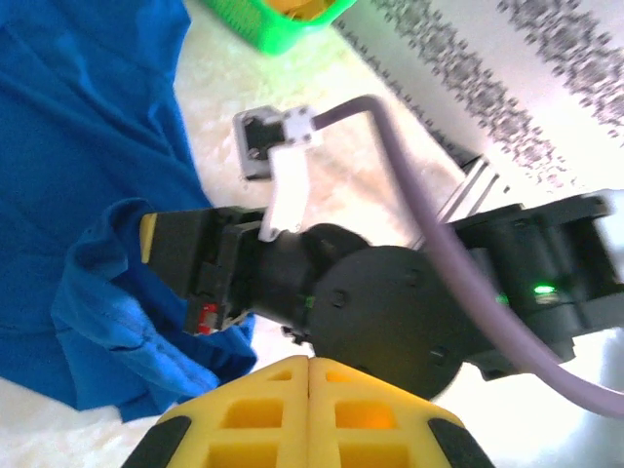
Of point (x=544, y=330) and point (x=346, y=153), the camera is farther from point (x=346, y=153).
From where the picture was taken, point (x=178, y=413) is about 6.6 cm away.
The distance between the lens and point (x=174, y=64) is 47.5 cm.
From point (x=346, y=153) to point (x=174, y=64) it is 25.7 cm.
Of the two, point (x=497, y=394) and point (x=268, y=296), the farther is point (x=497, y=394).
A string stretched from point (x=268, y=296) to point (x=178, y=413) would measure 15.4 cm.
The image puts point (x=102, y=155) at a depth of 40.2 cm.
